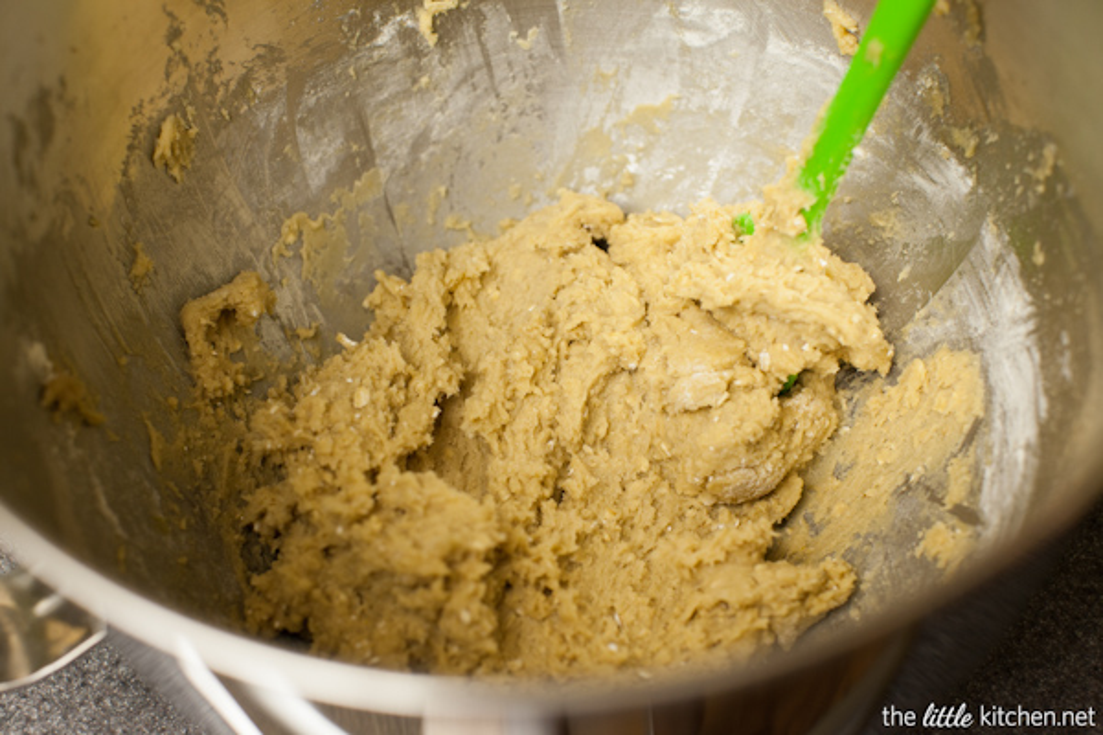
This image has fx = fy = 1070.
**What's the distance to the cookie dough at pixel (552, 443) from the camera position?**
25.2 cm

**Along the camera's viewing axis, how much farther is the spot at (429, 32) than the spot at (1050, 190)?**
4.7 cm

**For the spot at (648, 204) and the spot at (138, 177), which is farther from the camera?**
the spot at (648, 204)

